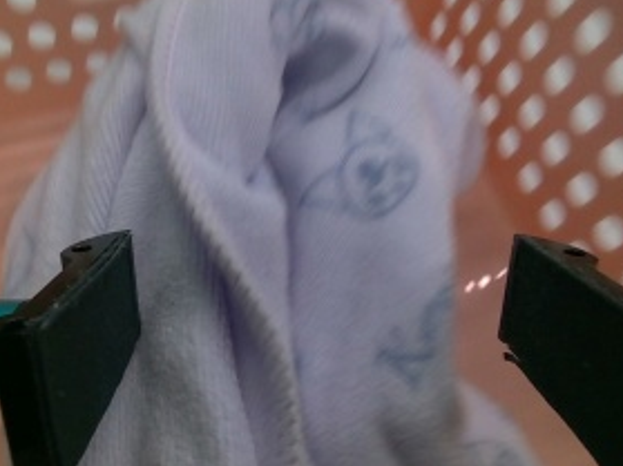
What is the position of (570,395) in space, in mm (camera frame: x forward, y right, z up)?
(83, 43, -27)

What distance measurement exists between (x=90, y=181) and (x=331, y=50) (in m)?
0.09

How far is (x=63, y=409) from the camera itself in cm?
6.7

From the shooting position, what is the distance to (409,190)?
138 mm

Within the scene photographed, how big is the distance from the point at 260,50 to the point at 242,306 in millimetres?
74

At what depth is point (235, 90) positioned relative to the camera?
0.13 meters

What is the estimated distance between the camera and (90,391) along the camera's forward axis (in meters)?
0.08

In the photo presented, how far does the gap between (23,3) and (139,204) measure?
0.376 feet

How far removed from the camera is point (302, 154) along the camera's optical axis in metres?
0.15

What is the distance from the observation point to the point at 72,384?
0.228 ft

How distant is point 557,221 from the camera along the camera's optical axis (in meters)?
0.20

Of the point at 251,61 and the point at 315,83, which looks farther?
the point at 315,83

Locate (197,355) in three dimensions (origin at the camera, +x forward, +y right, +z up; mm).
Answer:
(102, -24, -26)

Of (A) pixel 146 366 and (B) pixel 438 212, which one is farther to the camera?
(B) pixel 438 212

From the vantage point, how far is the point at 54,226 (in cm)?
13.2

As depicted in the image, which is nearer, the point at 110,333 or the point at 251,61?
the point at 110,333

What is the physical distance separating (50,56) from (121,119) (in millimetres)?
90
